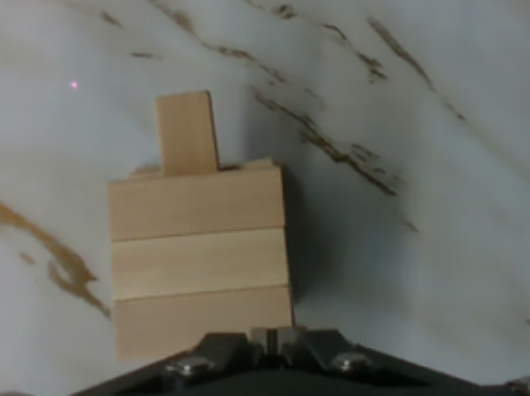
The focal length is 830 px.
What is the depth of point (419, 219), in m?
0.422
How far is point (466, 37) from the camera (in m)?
0.424
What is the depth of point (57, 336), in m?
0.420
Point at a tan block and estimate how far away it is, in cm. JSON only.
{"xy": [162, 323], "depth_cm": 34.5}
